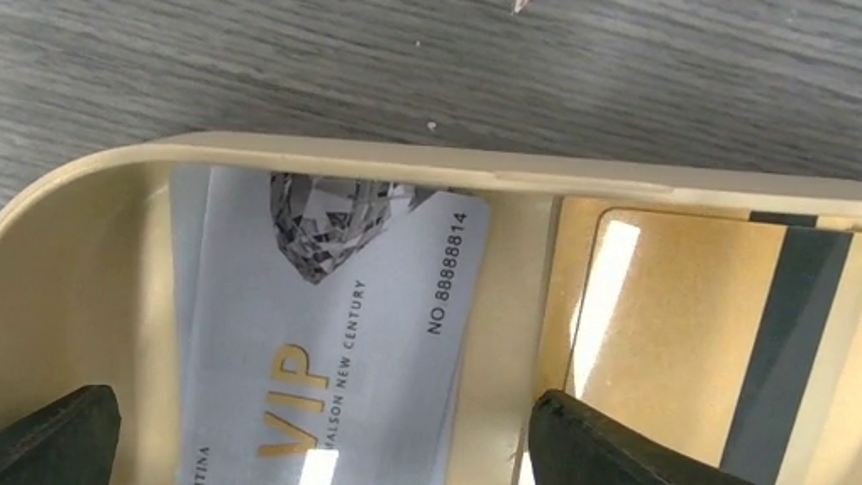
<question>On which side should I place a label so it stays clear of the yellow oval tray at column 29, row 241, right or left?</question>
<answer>right</answer>
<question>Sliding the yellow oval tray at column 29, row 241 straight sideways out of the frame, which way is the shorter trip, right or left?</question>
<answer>left</answer>
